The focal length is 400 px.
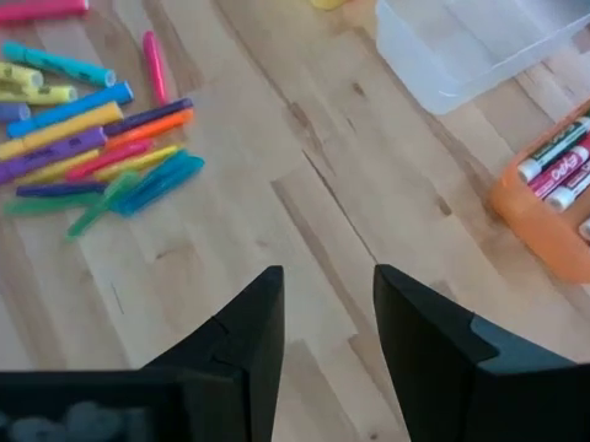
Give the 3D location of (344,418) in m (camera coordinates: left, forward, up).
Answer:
(-0.039, 0.317, -0.156)

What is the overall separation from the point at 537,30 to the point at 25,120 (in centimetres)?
53.1

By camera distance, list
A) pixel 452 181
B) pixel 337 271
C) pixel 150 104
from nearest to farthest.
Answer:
pixel 337 271 → pixel 452 181 → pixel 150 104

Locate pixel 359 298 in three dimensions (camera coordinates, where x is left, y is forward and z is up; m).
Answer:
(-0.055, 0.344, -0.067)

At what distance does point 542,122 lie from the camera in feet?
1.283

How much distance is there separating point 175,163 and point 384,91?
0.716 feet

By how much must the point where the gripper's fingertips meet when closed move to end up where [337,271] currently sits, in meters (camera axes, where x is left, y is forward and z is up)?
(-0.025, 0.242, -0.027)

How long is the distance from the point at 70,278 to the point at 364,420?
0.276m

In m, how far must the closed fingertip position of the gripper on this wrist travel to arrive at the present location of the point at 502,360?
0.052

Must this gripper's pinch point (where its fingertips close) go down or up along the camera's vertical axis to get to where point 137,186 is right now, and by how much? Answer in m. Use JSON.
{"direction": "up", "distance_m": 0.050}

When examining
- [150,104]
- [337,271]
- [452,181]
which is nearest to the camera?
[337,271]

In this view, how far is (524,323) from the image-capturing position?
336 millimetres

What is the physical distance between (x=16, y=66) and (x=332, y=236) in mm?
357

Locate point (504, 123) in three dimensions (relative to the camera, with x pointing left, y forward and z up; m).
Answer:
(-0.206, 0.391, 0.096)

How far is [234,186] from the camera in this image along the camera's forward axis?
1.235 feet

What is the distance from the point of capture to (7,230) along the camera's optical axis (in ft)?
1.201

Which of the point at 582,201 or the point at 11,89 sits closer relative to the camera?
the point at 582,201

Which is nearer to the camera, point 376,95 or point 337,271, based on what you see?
point 337,271

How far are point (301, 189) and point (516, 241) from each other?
19.9cm

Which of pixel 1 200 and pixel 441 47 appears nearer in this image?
pixel 1 200

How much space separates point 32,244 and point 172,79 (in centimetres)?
20.7

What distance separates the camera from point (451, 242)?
35.8 centimetres

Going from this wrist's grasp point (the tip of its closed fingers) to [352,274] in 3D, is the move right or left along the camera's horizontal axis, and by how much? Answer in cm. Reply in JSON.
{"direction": "right", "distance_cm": 3.8}

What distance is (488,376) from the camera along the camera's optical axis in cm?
5.9

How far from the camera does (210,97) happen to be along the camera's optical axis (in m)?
0.405

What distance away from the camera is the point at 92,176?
0.376 meters

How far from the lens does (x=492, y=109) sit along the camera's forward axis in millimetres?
396
